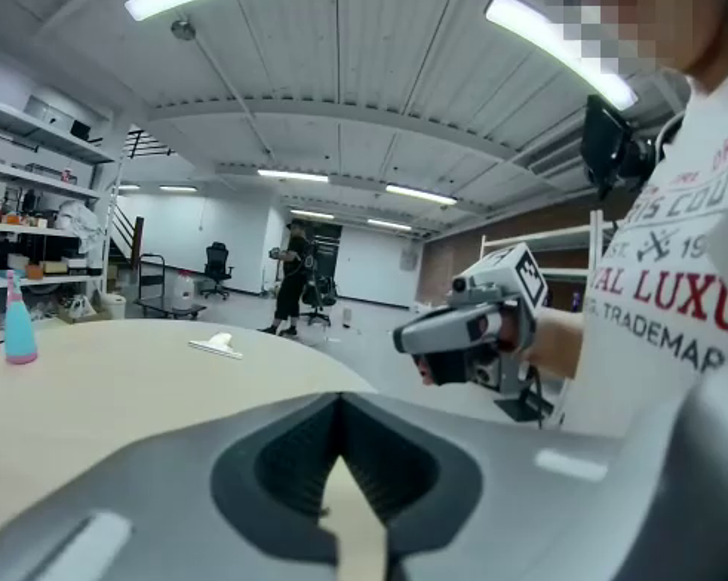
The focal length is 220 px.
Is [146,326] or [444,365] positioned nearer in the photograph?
[444,365]

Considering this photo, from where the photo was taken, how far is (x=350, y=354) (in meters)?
2.775

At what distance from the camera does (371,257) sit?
17.190ft

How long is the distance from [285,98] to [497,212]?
4.046 m

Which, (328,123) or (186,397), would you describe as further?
(328,123)

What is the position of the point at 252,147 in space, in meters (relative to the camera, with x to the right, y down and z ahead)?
(-1.742, -2.340, 2.940)

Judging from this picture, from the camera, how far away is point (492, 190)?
3476mm

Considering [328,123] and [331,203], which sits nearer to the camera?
[328,123]

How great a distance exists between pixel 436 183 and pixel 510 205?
4.789ft

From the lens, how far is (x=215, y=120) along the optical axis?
6.953 ft

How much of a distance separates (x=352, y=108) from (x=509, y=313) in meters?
2.682

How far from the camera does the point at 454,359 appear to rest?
247 mm

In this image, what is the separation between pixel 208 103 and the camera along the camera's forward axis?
1.744 m

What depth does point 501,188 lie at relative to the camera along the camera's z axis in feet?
10.951

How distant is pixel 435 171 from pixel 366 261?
255.3 centimetres

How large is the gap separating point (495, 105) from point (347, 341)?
3331 millimetres

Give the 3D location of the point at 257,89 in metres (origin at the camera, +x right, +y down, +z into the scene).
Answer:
(-1.068, -2.168, 1.705)

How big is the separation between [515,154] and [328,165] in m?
2.828

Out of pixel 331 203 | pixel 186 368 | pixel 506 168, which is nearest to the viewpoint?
pixel 186 368

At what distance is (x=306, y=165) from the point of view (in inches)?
141.62

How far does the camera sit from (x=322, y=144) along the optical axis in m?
2.841

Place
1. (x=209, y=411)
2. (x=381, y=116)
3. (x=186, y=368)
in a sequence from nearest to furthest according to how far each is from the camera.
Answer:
(x=209, y=411), (x=186, y=368), (x=381, y=116)

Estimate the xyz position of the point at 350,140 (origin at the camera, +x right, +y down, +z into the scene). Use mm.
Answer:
(-132, -2053, 2693)
